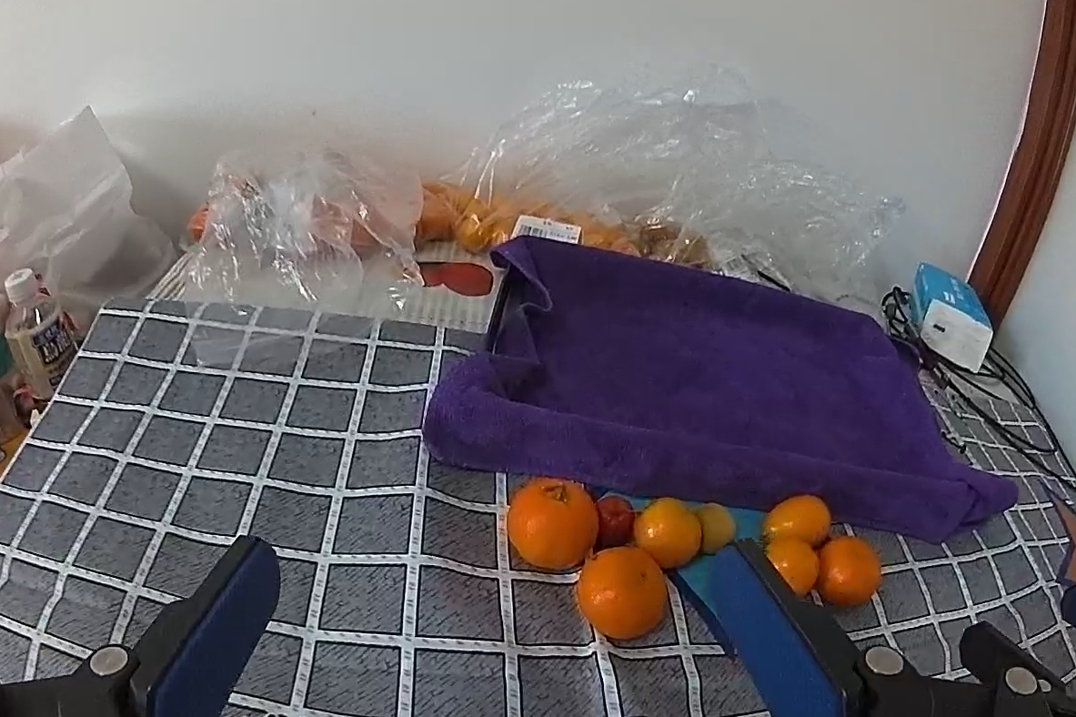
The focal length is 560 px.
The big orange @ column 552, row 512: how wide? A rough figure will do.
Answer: 4 cm
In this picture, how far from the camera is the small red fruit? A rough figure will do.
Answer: 26 cm
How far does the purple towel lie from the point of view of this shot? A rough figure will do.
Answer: 37 cm
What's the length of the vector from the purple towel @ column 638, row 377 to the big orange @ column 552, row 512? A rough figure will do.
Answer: 16 cm
